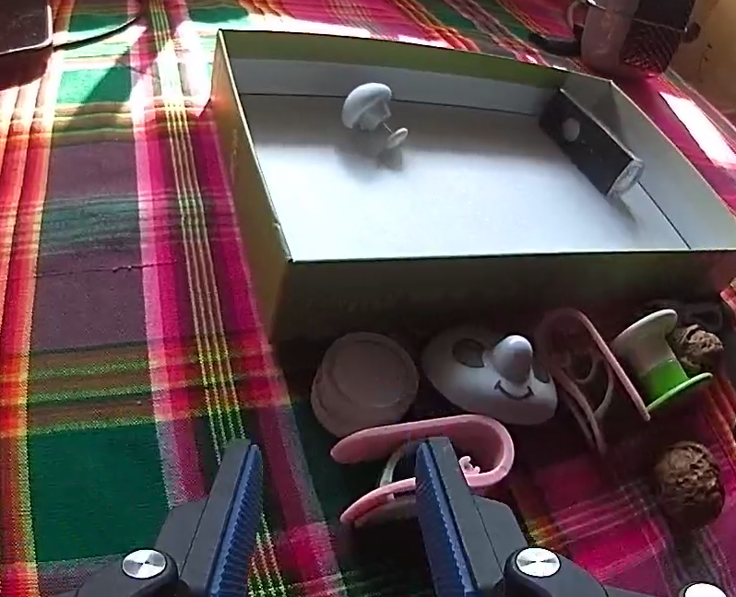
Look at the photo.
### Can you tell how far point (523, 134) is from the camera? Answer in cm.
Roughly 30.3 cm.

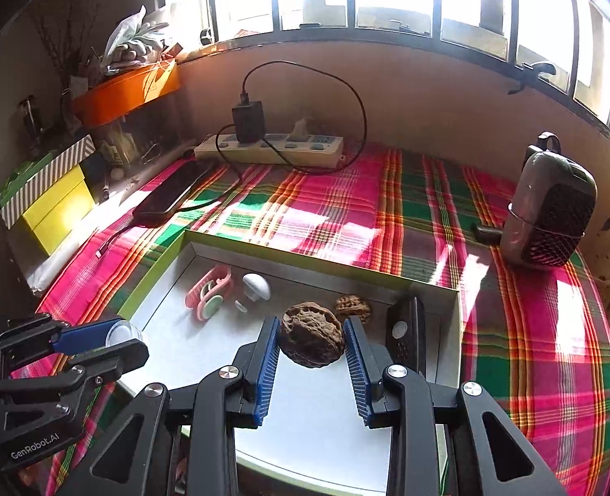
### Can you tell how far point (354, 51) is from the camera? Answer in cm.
Roughly 32.5 cm.

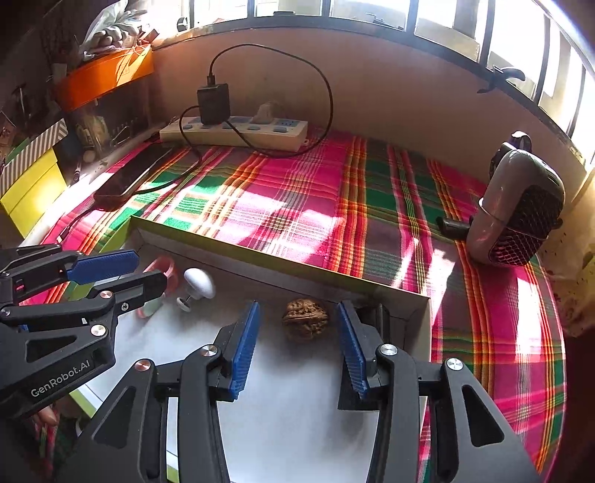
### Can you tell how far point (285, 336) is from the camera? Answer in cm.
Roughly 14.3 cm.

